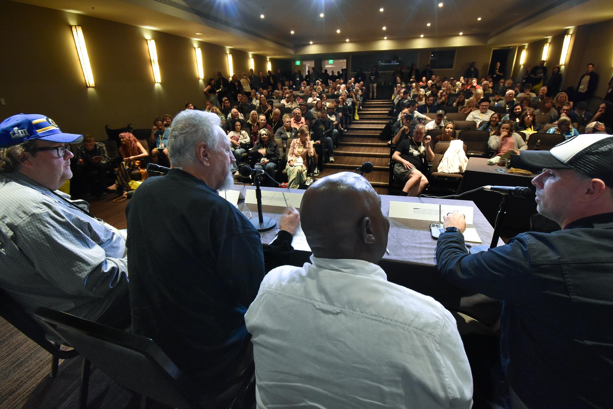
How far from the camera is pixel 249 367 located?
44.1 inches

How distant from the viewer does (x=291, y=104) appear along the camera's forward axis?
7.65 meters

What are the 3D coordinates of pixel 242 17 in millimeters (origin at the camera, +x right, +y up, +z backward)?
(-2194, 6398, -9180)

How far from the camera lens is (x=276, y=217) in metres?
1.81

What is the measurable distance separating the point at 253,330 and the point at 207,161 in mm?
730

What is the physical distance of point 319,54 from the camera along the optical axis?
52.0ft

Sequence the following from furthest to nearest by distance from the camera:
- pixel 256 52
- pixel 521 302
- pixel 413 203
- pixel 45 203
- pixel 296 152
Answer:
pixel 256 52
pixel 296 152
pixel 413 203
pixel 45 203
pixel 521 302

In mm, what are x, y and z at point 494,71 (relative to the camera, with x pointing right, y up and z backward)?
(9578, 6780, -13664)

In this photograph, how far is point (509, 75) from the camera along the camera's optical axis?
14094 millimetres

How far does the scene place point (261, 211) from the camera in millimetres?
1684

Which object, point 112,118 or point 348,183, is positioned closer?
point 348,183

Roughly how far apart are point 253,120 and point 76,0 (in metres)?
3.67

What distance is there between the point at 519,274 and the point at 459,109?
7.18m

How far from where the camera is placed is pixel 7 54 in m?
4.64

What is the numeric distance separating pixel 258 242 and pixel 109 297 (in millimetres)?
786

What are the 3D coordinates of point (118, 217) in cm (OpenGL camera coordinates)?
(-260, -18, -371)

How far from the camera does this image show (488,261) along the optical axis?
0.87 meters

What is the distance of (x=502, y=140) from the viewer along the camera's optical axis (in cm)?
402

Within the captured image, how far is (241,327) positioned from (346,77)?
16275 mm

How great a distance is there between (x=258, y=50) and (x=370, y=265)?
14.4m

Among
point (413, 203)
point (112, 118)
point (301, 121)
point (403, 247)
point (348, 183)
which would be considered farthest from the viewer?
point (112, 118)

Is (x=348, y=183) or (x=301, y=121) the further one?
(x=301, y=121)

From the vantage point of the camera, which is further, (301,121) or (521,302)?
(301,121)
